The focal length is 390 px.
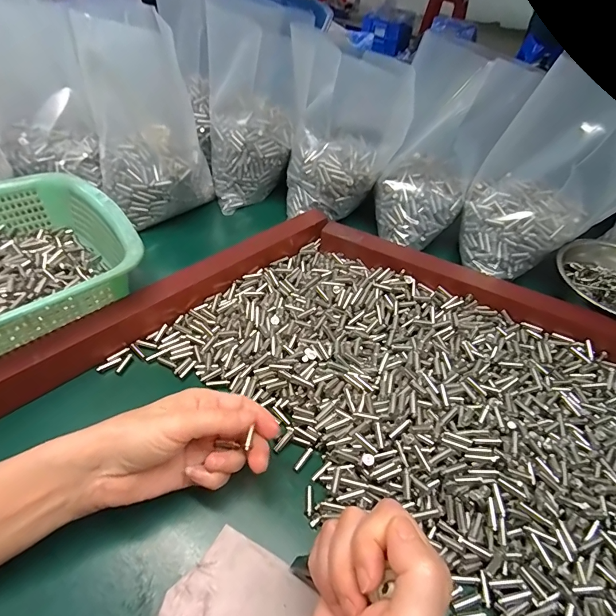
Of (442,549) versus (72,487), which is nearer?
(72,487)

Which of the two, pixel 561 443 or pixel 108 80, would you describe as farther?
pixel 108 80

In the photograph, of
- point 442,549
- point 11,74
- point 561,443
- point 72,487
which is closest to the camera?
point 72,487

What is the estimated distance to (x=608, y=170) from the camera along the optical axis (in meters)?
0.40

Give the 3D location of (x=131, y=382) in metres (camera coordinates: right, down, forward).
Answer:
(-0.163, 0.069, 0.362)

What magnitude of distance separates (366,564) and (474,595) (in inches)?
5.18

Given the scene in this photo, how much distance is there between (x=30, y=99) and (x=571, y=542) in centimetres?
67.5

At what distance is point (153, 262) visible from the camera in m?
0.52

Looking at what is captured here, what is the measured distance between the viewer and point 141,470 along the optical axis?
24.7cm

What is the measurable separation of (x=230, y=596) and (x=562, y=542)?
0.22 metres

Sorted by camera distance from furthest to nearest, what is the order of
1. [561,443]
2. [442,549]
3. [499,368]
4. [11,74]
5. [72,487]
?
1. [11,74]
2. [499,368]
3. [561,443]
4. [442,549]
5. [72,487]

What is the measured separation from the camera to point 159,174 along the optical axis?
0.46 meters

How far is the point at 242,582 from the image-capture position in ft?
0.83

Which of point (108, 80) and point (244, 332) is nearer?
point (244, 332)

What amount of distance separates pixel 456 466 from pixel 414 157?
37.7 centimetres

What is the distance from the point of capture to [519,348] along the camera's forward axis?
38.7cm

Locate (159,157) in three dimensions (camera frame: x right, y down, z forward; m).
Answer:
(-0.176, -0.178, 0.466)

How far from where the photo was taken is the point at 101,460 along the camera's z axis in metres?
0.24

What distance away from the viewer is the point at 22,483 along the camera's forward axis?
230mm

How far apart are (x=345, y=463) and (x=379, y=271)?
220 mm

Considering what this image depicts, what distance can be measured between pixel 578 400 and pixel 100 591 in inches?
15.88

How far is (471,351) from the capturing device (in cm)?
37.4

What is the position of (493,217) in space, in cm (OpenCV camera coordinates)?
(20.5, -10.0, 43.3)
